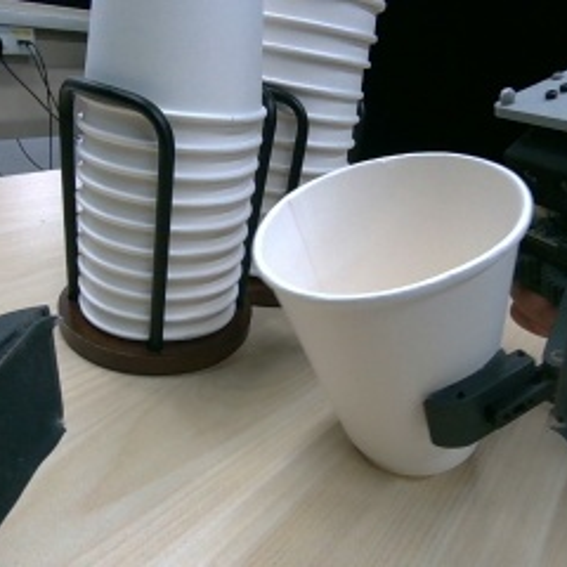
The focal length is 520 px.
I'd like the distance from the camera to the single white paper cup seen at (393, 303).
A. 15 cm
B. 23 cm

A.

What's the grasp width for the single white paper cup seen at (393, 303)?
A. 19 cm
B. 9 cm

B.

